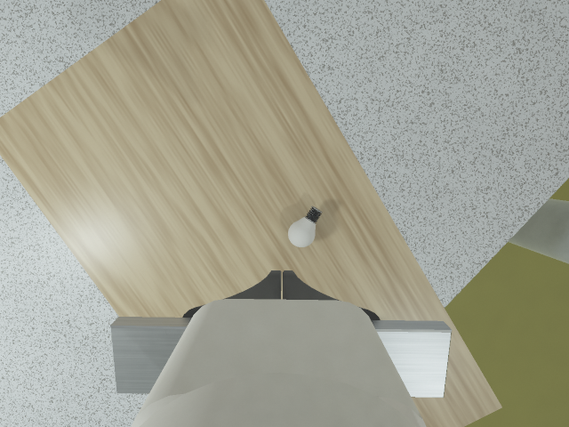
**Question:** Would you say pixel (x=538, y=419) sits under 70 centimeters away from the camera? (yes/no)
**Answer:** No.

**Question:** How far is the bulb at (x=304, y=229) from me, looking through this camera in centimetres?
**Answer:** 27.6

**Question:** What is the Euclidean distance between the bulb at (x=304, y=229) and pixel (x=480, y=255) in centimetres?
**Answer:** 17.0

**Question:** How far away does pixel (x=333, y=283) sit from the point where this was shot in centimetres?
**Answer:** 30.6

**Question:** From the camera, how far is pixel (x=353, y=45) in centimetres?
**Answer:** 27.3

